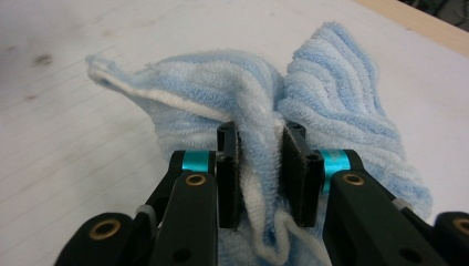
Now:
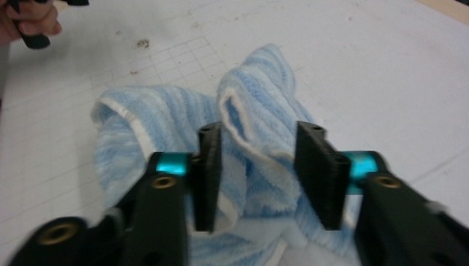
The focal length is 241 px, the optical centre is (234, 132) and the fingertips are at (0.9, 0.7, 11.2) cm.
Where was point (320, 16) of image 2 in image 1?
[241, 12]
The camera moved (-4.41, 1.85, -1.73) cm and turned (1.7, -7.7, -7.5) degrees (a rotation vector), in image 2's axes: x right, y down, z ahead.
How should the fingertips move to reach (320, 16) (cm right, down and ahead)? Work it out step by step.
Match in image 1: (241, 12)
Lens distortion: small
Without the rotation = (241, 12) rotated by (-1.7, 7.7, 7.5) degrees = (289, 23)
Shift in x = 289 − 320 = -31 px
Pixels from centre = 289 − 234 = 55 px
Depth = (focal length × move right − pixels from centre × move ahead) / shift = (241 × (-4.41) − 55 × (-1.73)) / (-31) = (-1062.81 − (-95.15)) / (-31) = -967.66 / (-31) = 31.2 cm
Right of the camera ≈ 11.2 cm
Down from the camera ≈ -15.1 cm
Offset = (right, down, depth) − fingertips = (11.2, -15.1, 31.2) − (0.9, 0.7, 11.2) = (10.3, -15.8, 20.0) cm
Would closing now pinch that exact spot? no
